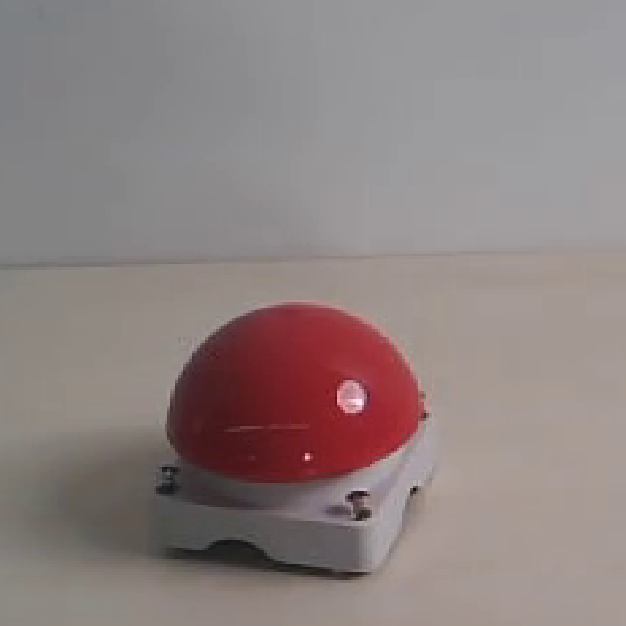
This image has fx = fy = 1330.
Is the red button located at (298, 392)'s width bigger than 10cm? no
